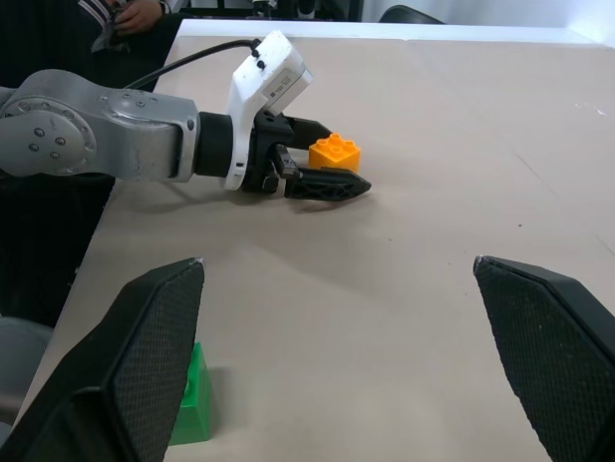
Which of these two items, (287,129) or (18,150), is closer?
(18,150)

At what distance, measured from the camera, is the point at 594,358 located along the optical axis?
0.204 ft

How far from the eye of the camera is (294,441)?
188mm

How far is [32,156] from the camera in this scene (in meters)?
0.238

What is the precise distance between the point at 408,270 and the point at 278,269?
0.294ft

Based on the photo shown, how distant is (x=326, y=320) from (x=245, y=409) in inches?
2.75

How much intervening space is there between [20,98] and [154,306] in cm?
22.7

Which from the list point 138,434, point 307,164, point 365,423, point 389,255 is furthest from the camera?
point 307,164

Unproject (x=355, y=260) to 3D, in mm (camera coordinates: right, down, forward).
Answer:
(34, 21, 280)

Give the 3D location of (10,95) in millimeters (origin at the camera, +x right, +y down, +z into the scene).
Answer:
(-180, -82, 233)

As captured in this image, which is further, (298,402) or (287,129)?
(287,129)

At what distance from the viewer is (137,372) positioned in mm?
63

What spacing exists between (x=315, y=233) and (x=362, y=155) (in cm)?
12.6

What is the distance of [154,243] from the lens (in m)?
0.281

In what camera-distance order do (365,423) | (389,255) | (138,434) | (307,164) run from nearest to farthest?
(138,434) < (365,423) < (389,255) < (307,164)

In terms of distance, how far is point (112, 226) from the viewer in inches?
11.45

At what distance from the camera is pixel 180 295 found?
0.271ft

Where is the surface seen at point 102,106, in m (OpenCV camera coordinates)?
(-0.130, -0.079, 0.245)

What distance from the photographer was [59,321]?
0.757 feet

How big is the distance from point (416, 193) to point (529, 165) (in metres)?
0.138

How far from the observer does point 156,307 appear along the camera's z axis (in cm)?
7.0

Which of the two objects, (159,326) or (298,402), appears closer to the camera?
(159,326)

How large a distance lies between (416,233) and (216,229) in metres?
0.152
